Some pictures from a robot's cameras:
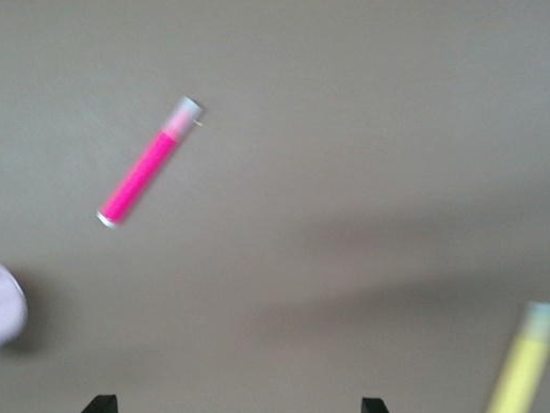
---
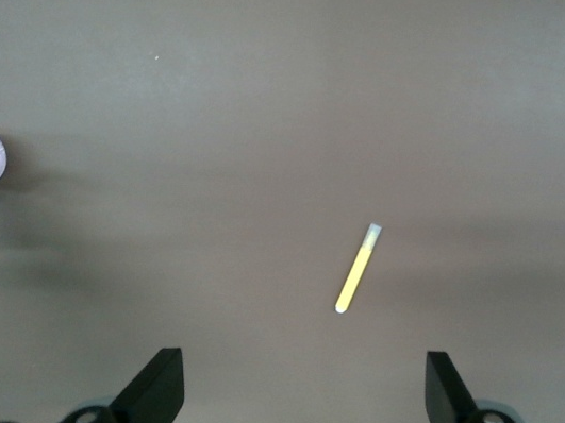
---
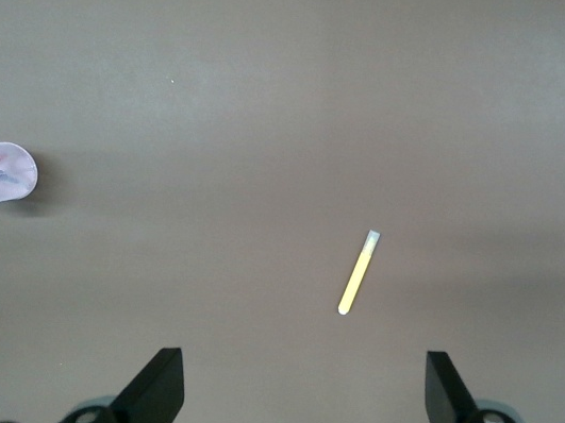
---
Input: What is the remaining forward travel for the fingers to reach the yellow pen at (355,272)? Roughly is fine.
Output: 437 mm
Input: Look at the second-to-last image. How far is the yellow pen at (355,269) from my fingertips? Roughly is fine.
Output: 407 mm
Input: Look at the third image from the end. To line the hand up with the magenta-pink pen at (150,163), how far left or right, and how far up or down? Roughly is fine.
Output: 93 mm to the left, 119 mm up
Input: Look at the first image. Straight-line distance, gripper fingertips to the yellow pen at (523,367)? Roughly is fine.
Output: 338 mm
